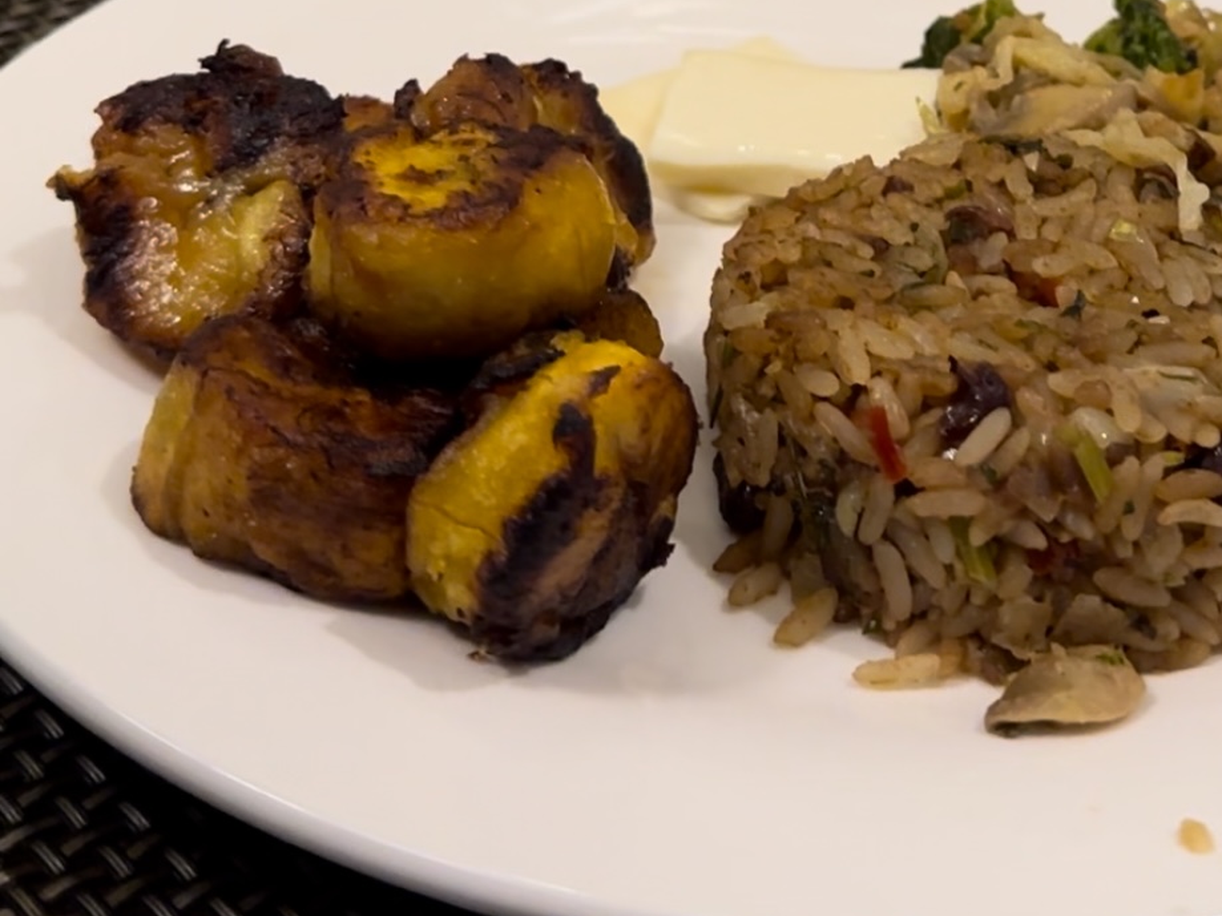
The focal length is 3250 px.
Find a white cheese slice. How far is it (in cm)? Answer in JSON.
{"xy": [778, 120], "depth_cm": 55.7}
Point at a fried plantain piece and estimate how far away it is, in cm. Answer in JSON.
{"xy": [552, 503], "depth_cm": 42.1}
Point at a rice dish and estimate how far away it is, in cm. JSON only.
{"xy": [1064, 359], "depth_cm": 47.1}
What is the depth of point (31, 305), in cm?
48.5
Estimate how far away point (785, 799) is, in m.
0.416
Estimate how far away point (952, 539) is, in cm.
45.8
